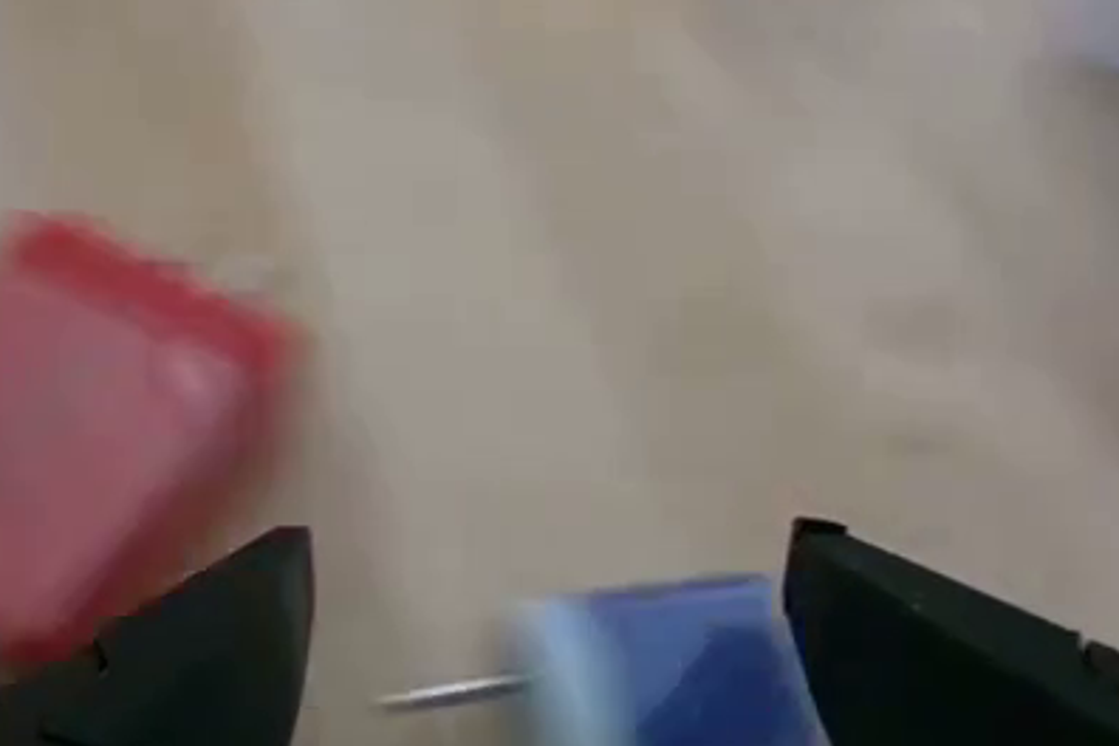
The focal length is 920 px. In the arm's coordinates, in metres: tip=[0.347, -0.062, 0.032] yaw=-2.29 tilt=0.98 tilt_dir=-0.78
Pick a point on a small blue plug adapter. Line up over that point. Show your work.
Small blue plug adapter: at (659, 707)
Spot straight below the gripper: (530, 605)
Error right in the image: about 0.015 m
Error up in the image: about -0.014 m
Image right, in the arm's axes = (cos(yaw), sin(yaw)) = (cos(-2.29), sin(-2.29)) = (-0.659, -0.752)
Image up, in the arm's axes = (-sin(yaw), cos(yaw)) = (0.752, -0.659)
Move = error right * image right + error up * image up = 0.015 * (-0.659, -0.752) + (-0.014) * (0.752, -0.659) = (-0.020, -0.002) m
Goal = tip + move = (0.347, -0.062) + (-0.020, -0.002) = (0.327, -0.064) m
Length of the move = sqrt((-0.020)^2 + (-0.002)^2) = 0.02010 m
Lined up to begin with (within 0.02 m)? 0.02010 >= 0.02, so no
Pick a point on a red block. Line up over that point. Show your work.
Red block: at (32, 430)
Spot straight below the gripper: (530, 605)
Error right in the image: about -0.065 m
Error up in the image: about 0.017 m
Image right, in the arm's axes = (cos(yaw), sin(yaw)) = (cos(-2.29), sin(-2.29)) = (-0.659, -0.752)
Image up, in the arm's axes = (-sin(yaw), cos(yaw)) = (0.752, -0.659)
Move = error right * image right + error up * image up = -0.065 * (-0.659, -0.752) + 0.017 * (0.752, -0.659) = (0.056, 0.038) m
Goal = tip + move = (0.347, -0.062) + (0.056, 0.038) = (0.403, -0.024) m
Length of the move = sqrt(0.056^2 + 0.038^2) = 0.068 m
Lined up to begin with (within 0.02 m)? 0.068 >= 0.02, so no
